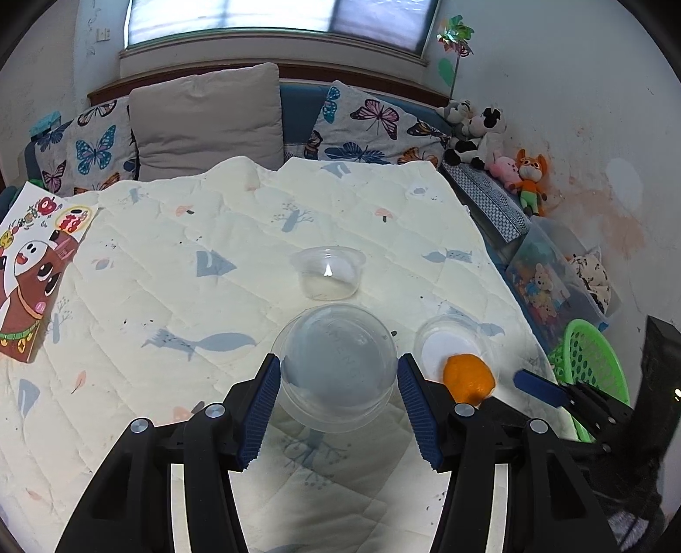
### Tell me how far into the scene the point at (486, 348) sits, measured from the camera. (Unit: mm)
approx. 257 mm

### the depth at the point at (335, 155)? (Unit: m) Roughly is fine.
approx. 0.97 m

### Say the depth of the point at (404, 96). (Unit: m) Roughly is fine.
approx. 1.22 m

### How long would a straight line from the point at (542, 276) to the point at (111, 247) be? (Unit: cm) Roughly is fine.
approx. 105 cm

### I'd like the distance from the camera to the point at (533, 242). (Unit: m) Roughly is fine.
approx. 0.72 m

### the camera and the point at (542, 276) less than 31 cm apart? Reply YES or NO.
NO

